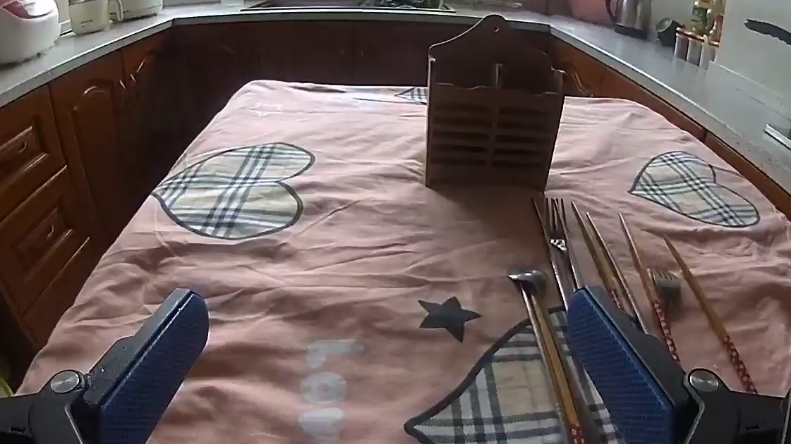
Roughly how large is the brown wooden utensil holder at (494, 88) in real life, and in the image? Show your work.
True size ≈ 19.0 cm
Opposite edges: (492, 183), (498, 15)
Apparent size = √((498 − 492)² + (183 − 15)²) = 168 px
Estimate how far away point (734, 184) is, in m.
0.48
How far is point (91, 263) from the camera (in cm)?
104.4
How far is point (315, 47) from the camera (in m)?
1.51
